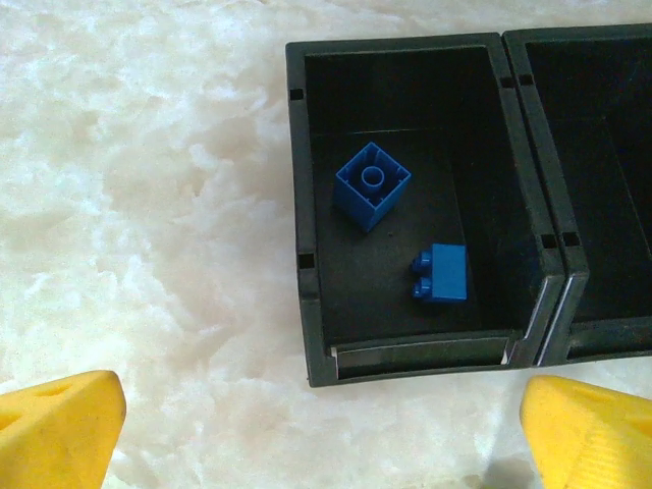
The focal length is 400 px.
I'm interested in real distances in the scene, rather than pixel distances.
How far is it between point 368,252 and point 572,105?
177mm

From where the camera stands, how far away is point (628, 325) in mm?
206

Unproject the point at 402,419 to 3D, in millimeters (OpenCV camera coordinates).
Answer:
(49, 100, 234)

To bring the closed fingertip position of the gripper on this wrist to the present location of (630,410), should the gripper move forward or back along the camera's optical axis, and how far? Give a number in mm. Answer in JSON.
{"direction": "back", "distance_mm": 21}

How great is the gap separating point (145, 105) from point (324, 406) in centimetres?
24.8

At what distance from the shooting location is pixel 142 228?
0.268 metres

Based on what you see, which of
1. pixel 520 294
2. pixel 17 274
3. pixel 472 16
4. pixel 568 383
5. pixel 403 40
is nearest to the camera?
pixel 568 383

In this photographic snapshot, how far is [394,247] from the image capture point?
26.3 cm

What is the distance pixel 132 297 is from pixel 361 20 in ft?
0.896

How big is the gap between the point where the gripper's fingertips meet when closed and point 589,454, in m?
0.053

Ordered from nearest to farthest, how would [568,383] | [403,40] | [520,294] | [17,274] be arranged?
[568,383], [520,294], [403,40], [17,274]

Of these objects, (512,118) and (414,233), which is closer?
(512,118)

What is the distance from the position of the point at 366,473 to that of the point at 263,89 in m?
0.268

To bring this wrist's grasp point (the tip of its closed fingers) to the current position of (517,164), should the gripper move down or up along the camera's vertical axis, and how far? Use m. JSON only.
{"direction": "up", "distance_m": 0.076}

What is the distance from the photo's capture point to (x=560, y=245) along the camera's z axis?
18.4 centimetres

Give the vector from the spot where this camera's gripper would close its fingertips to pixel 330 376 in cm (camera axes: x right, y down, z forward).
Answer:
(0.5, 3.2, 11.3)

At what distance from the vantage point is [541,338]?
19.9cm

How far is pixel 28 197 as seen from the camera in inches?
10.78

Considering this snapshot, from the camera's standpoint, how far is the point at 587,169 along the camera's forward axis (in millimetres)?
281

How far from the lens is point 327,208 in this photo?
270 millimetres

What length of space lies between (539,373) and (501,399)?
0.097 ft

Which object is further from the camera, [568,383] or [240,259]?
[240,259]

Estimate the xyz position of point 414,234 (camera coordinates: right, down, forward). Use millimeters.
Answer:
(63, -9, 265)

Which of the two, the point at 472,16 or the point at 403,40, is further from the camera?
the point at 472,16

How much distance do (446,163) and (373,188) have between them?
0.079 meters

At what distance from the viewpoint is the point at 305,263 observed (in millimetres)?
180

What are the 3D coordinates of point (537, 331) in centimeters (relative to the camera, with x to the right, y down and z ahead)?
(10.8, 4.1, 19.7)
